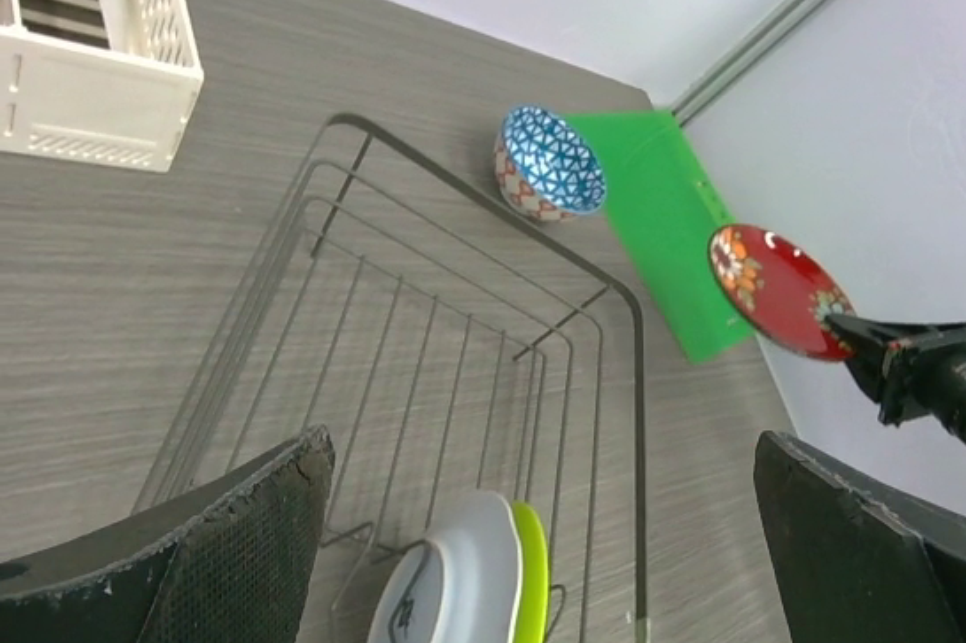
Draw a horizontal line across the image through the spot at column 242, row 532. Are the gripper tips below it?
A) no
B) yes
A
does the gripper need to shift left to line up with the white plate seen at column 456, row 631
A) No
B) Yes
B
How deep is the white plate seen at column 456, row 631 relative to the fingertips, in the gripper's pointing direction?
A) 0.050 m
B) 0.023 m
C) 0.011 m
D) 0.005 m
B
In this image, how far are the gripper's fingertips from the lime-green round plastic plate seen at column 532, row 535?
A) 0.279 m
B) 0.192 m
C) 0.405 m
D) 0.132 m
B
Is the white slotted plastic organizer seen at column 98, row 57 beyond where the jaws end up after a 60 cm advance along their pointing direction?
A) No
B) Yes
A
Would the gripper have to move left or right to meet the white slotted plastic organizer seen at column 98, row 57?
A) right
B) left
B
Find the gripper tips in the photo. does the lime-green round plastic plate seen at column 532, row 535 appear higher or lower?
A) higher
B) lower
B
